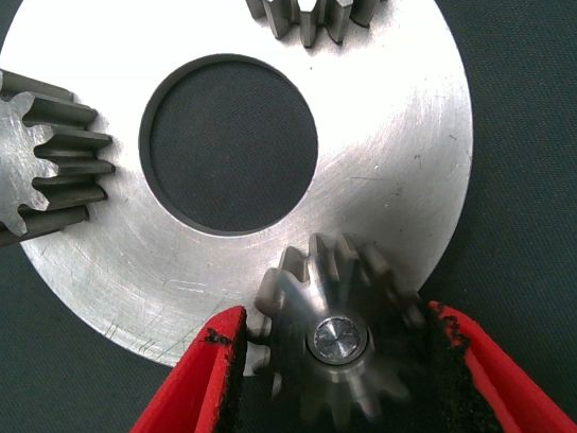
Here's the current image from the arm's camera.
distance camera to the smaller gear at (334,342) - 3.5 inches
the spot at (507,108) depth - 4.6 inches
depth of the spot at (402,311) - 3.5 inches
3D dist the smaller gear at (334,342) to the spot at (18,300) - 4.2 inches
the spot at (18,300) vs the spot at (57,130) closest - The spot at (57,130)
straight-line distance the spot at (57,130) to the spot at (507,108) - 4.7 inches
camera depth of the spot at (153,286) - 4.8 inches
